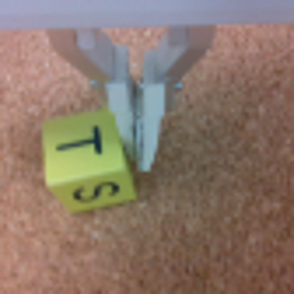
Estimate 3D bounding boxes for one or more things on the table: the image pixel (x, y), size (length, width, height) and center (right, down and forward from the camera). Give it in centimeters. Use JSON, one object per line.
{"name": "yellow letter cube", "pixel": [85, 159], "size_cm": [3.6, 3.4, 3.7], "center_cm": [-2.7, 0.8, 17.9]}

